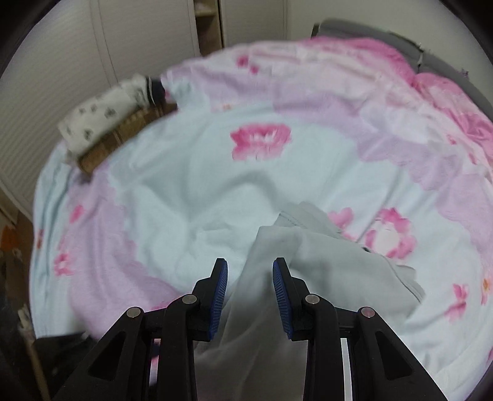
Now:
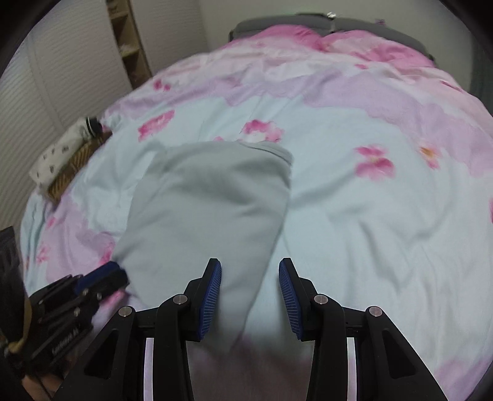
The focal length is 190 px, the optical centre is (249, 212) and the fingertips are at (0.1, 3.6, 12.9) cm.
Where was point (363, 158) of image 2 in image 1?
[454, 301]
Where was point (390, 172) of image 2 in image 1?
[461, 313]
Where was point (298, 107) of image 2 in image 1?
[431, 209]
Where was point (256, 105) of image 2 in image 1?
[394, 182]
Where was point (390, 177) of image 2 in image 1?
[459, 318]
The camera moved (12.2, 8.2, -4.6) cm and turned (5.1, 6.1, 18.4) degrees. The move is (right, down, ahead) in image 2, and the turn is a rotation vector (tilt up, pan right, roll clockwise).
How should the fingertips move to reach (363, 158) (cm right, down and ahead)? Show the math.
In image 1: (454, 301)
Lens distortion: too large to triangulate
Estimated depth ≈ 15.7 cm
Right of the camera ≈ 11.2 cm
Down from the camera ≈ -5.3 cm
From the fingertips = (right, down, depth) - fingertips = (11.2, -5.3, 15.7) - (0.1, 3.6, 12.9) = (11.1, -8.9, 2.8) cm
Is that point where the fingertips would close? no
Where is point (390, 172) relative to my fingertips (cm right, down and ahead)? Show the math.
In image 1: (461, 313)
Lens distortion: too large to triangulate
Estimated depth ≈ 14.7 cm
Right of the camera ≈ 14.0 cm
Down from the camera ≈ -3.9 cm
From the fingertips = (right, down, depth) - fingertips = (14.0, -3.9, 14.7) - (0.1, 3.6, 12.9) = (13.9, -7.5, 1.8) cm
Is that point where the fingertips would close? no
